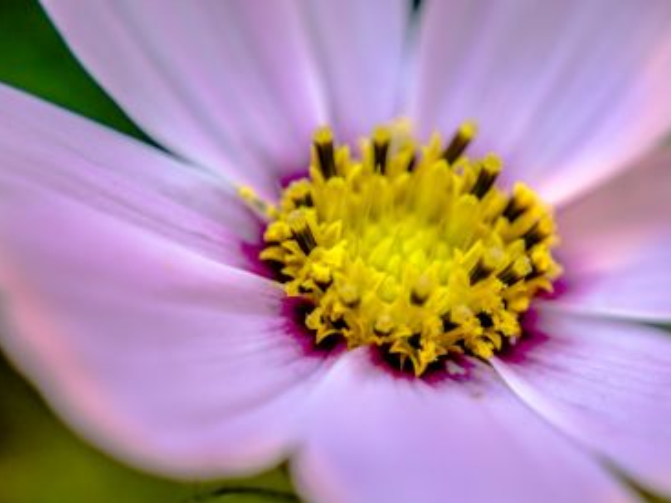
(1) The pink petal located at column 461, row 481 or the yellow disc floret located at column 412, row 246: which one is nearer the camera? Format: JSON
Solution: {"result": "pink petal"}
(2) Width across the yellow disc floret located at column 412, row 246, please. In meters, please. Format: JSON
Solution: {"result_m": 0.011}
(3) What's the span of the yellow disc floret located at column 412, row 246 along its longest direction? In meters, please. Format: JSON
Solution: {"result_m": 0.015}
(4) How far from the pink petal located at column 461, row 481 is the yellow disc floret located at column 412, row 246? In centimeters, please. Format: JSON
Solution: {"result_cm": 2.5}
